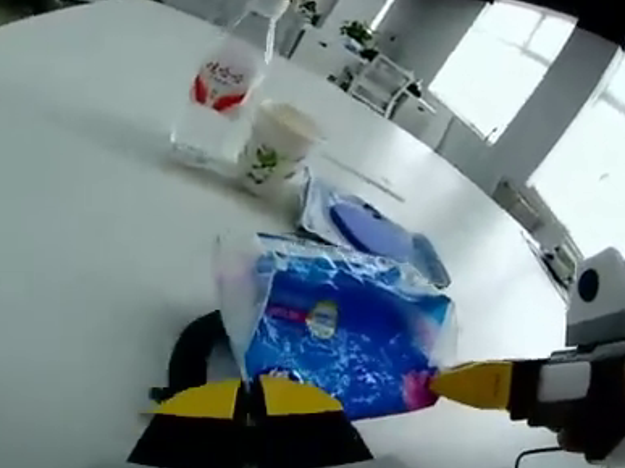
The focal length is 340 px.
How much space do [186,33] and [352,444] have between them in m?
0.825

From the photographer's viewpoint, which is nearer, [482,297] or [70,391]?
[70,391]

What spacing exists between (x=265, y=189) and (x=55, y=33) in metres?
0.440

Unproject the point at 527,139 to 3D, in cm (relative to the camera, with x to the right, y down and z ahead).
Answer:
(198.8, -81.6, 257.1)

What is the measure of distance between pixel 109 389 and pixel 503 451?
1.271 ft

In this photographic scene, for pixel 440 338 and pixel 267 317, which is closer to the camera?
pixel 267 317

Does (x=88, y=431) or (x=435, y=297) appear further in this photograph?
(x=435, y=297)

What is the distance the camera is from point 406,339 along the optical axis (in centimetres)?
17.8

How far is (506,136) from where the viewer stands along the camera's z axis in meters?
2.810

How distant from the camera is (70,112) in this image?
10.10 inches

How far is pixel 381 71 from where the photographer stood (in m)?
3.040

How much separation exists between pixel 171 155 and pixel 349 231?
197 millimetres

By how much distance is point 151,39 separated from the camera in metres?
0.506

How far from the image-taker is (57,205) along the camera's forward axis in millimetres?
187

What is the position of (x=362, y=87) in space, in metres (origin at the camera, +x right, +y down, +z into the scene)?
(0.535, -1.421, 3.139)

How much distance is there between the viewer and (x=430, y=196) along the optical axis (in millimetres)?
706

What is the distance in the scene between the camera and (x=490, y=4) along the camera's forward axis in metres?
3.398
